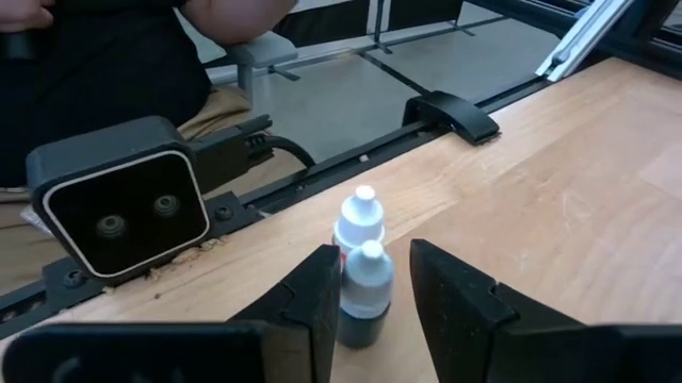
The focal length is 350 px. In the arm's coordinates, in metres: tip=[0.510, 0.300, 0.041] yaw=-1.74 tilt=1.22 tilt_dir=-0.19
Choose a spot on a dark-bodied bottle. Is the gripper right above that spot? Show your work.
Dark-bodied bottle: pixel (364, 309)
Where the gripper would land: (376, 250)
Offset right in the image ≈ -0.003 m
Offset up in the image ≈ -0.013 m
Image right, in the arm's axes = (cos(yaw), sin(yaw)) = (cos(-1.74), sin(-1.74)) = (-0.168, -0.986)
Image up, in the arm's axes = (-sin(yaw), cos(yaw)) = (0.986, -0.168)
Move = offset right * image right + offset up * image up = -0.003 * (-0.168, -0.986) + (-0.013) * (0.986, -0.168) = (-0.012, 0.005) m
New position = tip + move = (0.510, 0.300) + (-0.012, 0.005) = (0.498, 0.305) m
Distance to move = sqrt((-0.012)^2 + 0.005^2) = 0.013 m
Lined up (within 0.02 m)? 0.013 < 0.02, so yes
